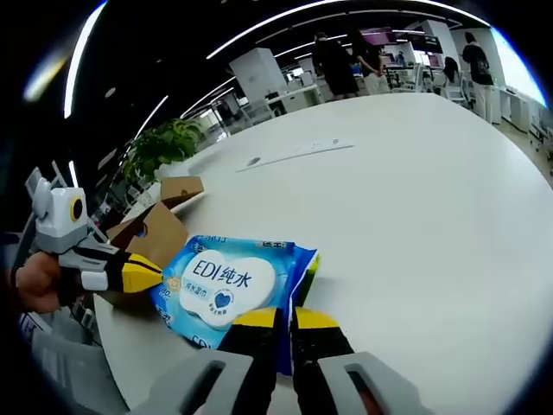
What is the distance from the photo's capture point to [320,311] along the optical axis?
134 millimetres

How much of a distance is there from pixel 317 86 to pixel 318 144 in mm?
2776

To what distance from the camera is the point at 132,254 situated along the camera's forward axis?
165 mm

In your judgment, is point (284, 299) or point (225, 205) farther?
point (225, 205)

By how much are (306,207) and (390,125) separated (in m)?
0.307

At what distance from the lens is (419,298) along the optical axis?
10.3cm

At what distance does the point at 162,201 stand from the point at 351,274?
324 mm

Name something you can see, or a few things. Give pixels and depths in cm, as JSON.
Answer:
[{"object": "box", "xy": [155, 229], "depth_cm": 24.4}, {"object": "pack", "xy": [233, 281], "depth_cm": 14.6}, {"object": "green plant", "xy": [164, 143], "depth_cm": 54.9}, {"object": "desk", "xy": [415, 190], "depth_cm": 17.7}]

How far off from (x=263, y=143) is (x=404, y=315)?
59.3 cm

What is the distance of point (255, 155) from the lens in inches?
19.54

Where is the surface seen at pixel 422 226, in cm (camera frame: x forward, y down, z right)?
(14.3, 0.5, 13.6)

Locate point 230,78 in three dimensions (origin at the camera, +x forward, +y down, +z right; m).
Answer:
(4.161, -4.442, -1.680)

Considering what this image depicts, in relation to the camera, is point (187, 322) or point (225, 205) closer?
point (187, 322)

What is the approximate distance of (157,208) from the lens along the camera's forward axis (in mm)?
259

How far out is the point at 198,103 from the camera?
14.777 feet

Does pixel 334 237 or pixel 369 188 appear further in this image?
pixel 369 188

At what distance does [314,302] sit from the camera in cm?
14.2

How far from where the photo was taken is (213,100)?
4.577 meters
